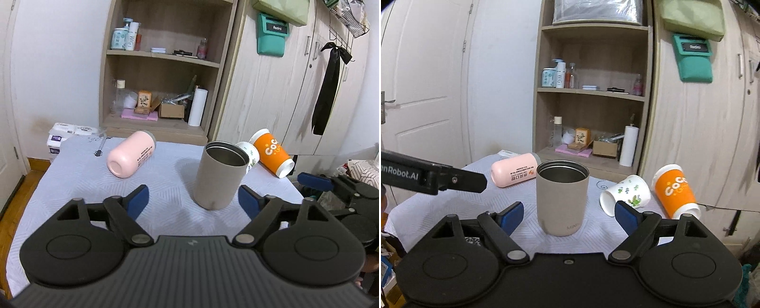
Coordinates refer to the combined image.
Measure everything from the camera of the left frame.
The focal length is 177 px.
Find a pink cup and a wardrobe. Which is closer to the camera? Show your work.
Pink cup: pixel (130, 154), depth ≈ 30.9 cm
Wardrobe: pixel (284, 95), depth ≈ 71.0 cm
Compare the depths: 30.9 < 71.0
Closer to the camera: pink cup
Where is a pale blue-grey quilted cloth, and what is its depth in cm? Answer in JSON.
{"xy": [78, 180], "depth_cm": 27.8}
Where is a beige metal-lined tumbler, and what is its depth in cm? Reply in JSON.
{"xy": [219, 174], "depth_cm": 25.4}
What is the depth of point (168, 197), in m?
0.306
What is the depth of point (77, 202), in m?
0.082
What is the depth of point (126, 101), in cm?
83.6
